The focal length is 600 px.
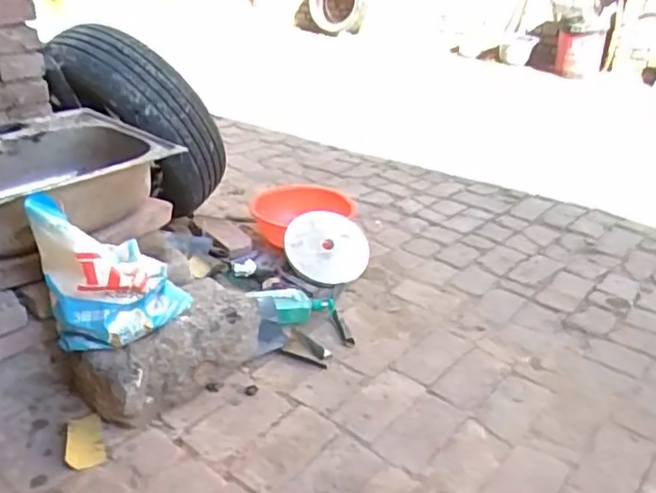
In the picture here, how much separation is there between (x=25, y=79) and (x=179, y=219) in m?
0.615

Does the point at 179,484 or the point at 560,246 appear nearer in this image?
the point at 179,484

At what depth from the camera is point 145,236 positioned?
56.14 inches

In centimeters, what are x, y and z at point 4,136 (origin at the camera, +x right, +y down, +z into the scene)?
(-76.6, -26.0, 142.8)

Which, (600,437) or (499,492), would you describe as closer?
(499,492)

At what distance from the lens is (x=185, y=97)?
5.488ft

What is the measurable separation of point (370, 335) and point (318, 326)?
5.50 inches

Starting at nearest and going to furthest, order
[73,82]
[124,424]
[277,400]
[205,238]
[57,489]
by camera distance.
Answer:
[57,489]
[124,424]
[277,400]
[73,82]
[205,238]

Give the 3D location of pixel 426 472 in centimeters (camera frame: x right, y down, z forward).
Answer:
(19.1, 43.9, 117.3)

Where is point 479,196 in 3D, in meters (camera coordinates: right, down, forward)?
(0.563, -0.188, 2.243)

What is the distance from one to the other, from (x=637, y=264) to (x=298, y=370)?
116.7 cm

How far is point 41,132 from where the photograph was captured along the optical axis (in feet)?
4.784

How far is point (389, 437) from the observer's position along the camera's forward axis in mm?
1238

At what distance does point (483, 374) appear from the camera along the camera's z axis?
142.7 cm

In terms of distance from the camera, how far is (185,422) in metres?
1.267

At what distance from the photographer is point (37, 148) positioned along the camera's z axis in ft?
4.778

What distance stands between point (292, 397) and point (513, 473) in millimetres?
493

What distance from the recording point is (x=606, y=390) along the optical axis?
140.0 cm

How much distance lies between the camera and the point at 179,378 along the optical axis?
1.258 meters

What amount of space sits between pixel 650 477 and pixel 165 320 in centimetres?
101.5

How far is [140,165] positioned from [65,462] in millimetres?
623

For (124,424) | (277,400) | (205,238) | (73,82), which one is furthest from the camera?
(205,238)

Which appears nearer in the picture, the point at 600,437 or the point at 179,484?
the point at 179,484
